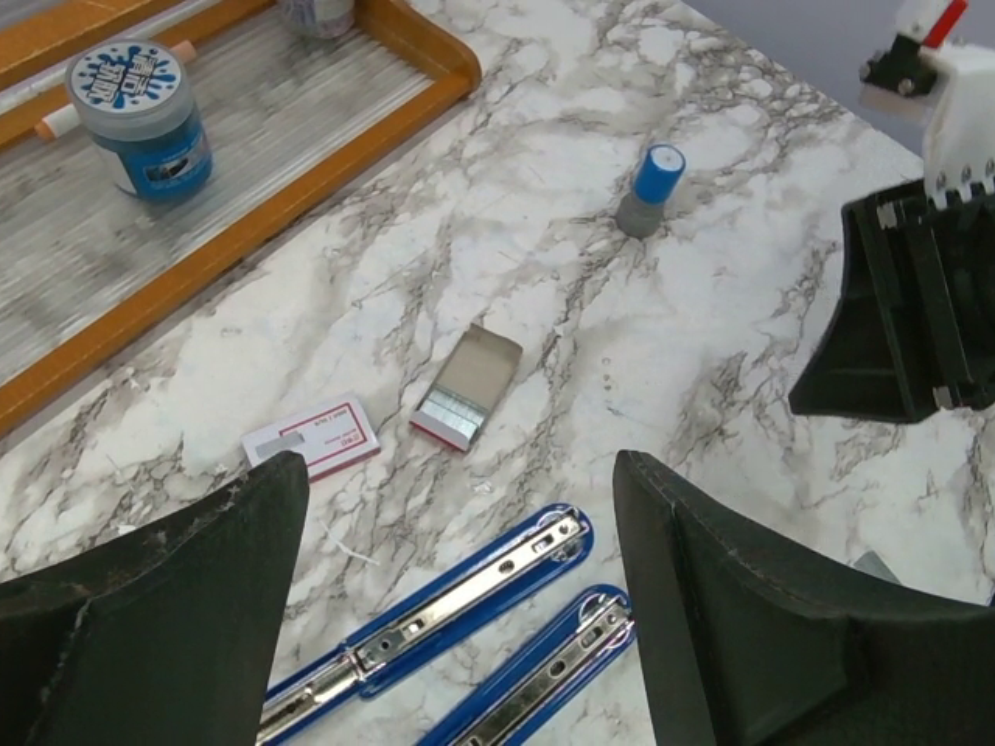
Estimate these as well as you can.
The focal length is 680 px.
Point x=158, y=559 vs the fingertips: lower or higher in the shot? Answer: Lower
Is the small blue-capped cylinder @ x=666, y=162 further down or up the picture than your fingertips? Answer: Up
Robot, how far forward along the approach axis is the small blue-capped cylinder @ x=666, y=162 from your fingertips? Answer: 31.4 cm
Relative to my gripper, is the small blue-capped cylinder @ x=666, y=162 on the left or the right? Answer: Right
